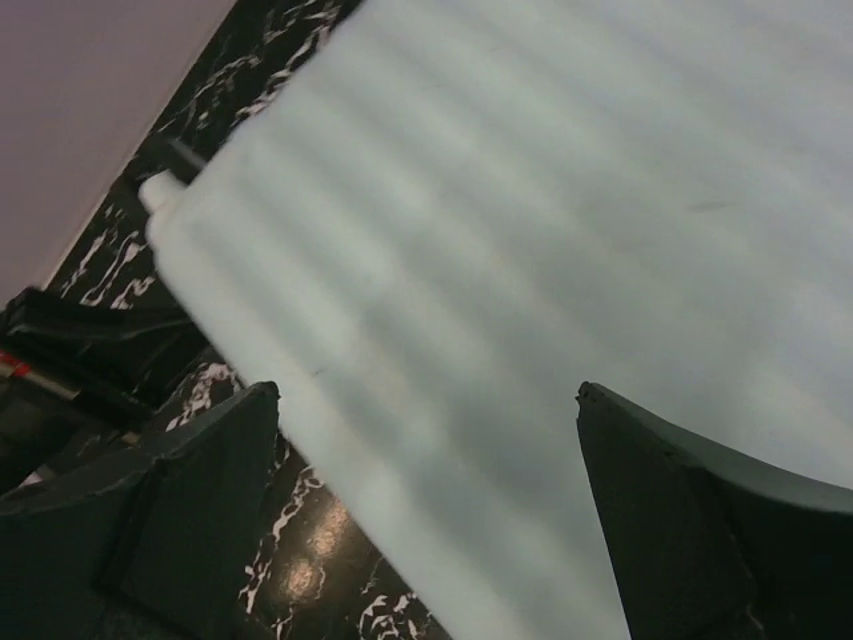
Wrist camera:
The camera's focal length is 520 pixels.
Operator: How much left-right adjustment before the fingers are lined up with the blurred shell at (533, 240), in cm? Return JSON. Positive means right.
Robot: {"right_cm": 4.2}
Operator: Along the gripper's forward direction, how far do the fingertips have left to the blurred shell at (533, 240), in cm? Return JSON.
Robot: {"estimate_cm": 7.4}
